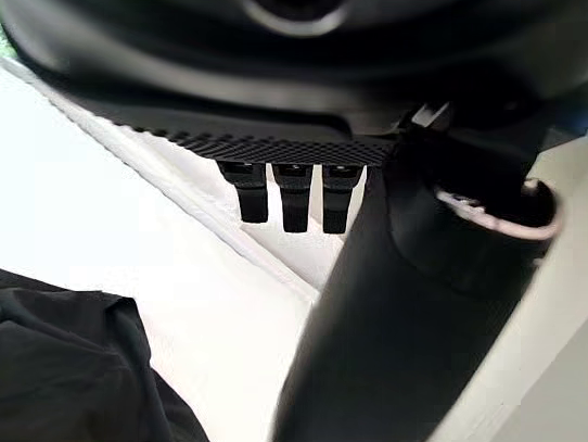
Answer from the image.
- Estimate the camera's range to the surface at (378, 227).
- 6.4 centimetres
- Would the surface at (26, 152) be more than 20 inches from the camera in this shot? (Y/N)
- Y
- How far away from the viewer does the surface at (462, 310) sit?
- 6.0 centimetres
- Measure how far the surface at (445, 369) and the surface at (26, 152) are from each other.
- 104.8 centimetres
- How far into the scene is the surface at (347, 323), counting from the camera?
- 7.2 centimetres
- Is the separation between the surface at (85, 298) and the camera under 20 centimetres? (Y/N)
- N
